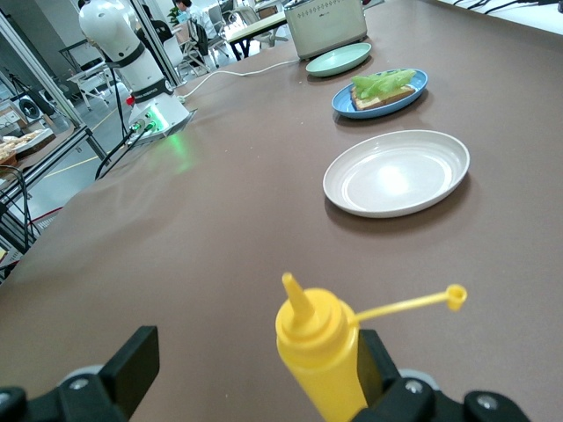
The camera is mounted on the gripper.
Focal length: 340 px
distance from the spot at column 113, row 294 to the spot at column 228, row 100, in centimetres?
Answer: approximately 81.9 centimetres
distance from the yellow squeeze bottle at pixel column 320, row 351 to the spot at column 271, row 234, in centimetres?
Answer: approximately 33.6 centimetres
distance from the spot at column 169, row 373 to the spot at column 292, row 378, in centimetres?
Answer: approximately 14.7 centimetres
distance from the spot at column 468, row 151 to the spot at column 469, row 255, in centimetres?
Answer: approximately 20.1 centimetres
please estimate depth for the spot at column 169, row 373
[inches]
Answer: approximately 14.7 inches
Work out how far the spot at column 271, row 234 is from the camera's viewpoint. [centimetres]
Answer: approximately 50.2 centimetres
